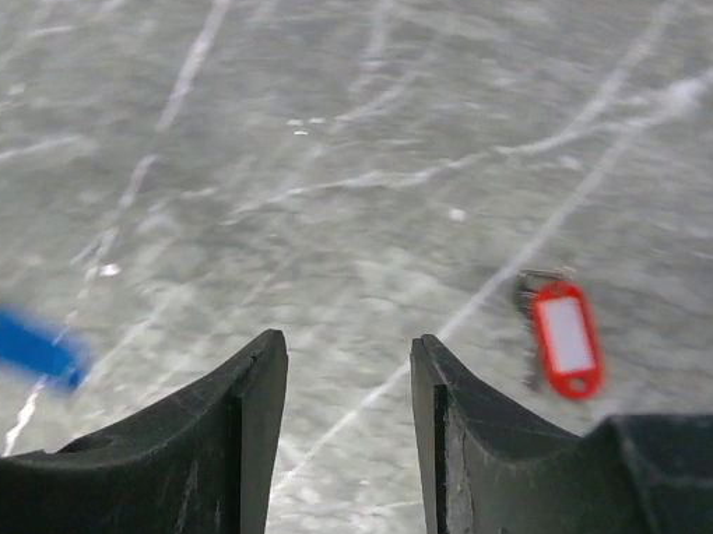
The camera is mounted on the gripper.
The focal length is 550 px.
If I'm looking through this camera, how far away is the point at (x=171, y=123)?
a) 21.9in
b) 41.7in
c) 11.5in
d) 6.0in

c

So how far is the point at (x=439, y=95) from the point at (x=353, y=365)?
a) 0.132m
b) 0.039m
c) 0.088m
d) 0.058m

a

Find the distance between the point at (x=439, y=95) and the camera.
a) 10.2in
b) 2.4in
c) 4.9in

a

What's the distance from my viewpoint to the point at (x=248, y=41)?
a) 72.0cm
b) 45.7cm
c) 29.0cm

c

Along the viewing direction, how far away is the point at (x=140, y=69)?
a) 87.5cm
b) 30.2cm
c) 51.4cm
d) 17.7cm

b

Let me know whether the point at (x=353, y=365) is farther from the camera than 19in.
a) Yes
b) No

b

